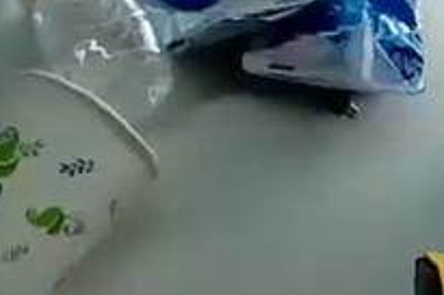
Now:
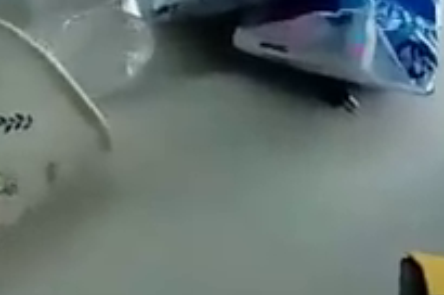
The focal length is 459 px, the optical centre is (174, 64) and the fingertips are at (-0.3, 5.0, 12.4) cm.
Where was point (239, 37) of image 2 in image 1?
[247, 62]
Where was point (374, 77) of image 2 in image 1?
[372, 84]
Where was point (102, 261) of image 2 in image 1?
[160, 283]
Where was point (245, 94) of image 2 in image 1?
[256, 113]
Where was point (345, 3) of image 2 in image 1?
[341, 21]
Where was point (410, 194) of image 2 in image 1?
[414, 192]
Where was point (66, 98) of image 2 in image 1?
[119, 138]
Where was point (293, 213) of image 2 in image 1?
[315, 224]
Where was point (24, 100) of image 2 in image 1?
[83, 145]
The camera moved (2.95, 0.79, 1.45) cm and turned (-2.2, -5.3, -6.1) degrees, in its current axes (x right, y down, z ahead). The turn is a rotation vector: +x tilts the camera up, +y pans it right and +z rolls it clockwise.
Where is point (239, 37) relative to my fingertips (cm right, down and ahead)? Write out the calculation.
Same point in image 1: (247, 62)
Lens distortion: small
With the camera's turn undone = (247, 62) rotated by (2.2, 5.3, 6.1) degrees = (292, 54)
Disparity in x = 292 − 239 = 53 px
Pixels from centre = 292 − 174 = 118 px
Depth = (focal length × move right − pixels from centre × move ahead) / disparity = (459 × 2.95 − 118 × 1.45) / 53 = (1354.05 − 171.1) / 53 = 1182.95 / 53 = 22.3 cm
Right of the camera = (x − centre x) × depth / focal length = (239 − 174) × 22.3 / 459 = 3.2 cm
Down from the camera = (y − centre y) × depth / focal length = (37 − 64) × 22.3 / 459 = -1.3 cm
From the fingertips = (right, down, depth) − fingertips = (3.2, -1.3, 22.3) − (-0.3, 5.0, 12.4) = (3.5, -6.3, 9.9) cm
Between the fingers? no
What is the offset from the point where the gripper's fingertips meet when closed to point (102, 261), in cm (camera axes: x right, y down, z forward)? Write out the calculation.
Same point in image 1: (160, 283)
Lens distortion: significant, but it mostly cancels in the depth
With the camera's turn undone = (160, 283) rotated by (2.2, 5.3, 6.1) degrees = (180, 261)
Disparity in x = 180 − 102 = 78 px
Pixels from centre = 180 − 174 = 6 px
Depth = (focal length × move right − pixels from centre × move ahead) / disparity = (459 × 2.95 − 6 × 1.45) / 78 = (1354.05 − 8.7) / 78 = 1345.35 / 78 = 17.2 cm
Right of the camera ≈ -2.9 cm
Down from the camera ≈ 7.9 cm
From the fingertips = (right, down, depth) − fingertips = (-2.9, 7.9, 17.2) − (-0.3, 5.0, 12.4) = (-2.6, 2.9, 4.8) cm
Between the fingers? no
